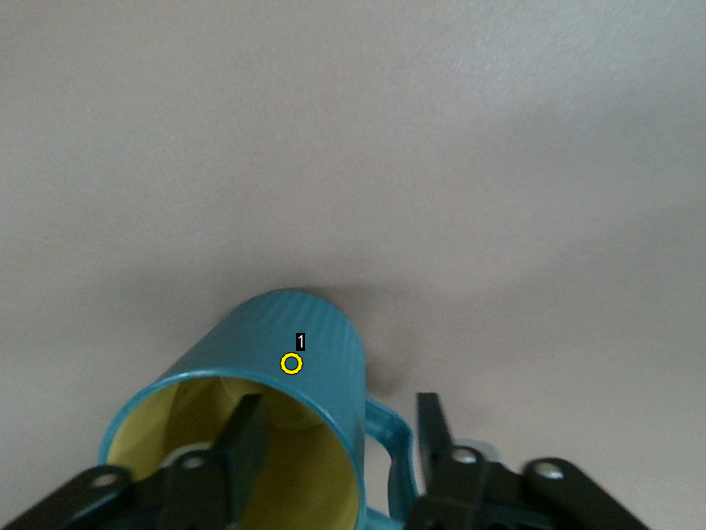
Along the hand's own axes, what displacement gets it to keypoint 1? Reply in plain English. Estimate: 1.4 cm left, 2.7 cm up and 2.0 cm back.
